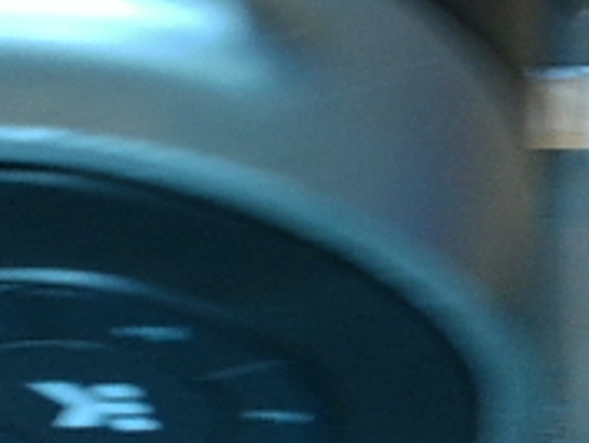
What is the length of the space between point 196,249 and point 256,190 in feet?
0.041

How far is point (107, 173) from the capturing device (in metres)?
0.098

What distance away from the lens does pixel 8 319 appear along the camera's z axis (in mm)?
124

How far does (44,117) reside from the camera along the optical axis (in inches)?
3.74

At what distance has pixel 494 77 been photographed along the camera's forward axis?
0.128 m

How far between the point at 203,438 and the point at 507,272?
0.178ft

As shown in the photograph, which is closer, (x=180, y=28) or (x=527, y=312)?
(x=180, y=28)

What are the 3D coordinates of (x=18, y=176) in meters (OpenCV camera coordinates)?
(-0.028, -0.004, 0.099)

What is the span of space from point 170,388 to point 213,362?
11 mm

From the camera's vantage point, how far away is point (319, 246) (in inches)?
4.12

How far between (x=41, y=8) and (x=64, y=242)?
26mm

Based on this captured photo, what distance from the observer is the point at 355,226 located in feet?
0.338

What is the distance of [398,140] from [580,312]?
16.2 cm

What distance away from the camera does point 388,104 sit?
0.364ft

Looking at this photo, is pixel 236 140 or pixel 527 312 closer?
pixel 236 140

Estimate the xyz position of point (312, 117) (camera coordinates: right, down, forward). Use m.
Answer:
(0.002, -0.011, 0.103)

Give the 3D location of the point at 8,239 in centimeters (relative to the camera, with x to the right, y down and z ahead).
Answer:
(-3.1, 0.2, 10.9)

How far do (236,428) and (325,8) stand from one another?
0.063m

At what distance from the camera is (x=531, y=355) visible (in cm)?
12.3

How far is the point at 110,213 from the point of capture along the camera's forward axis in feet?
0.338
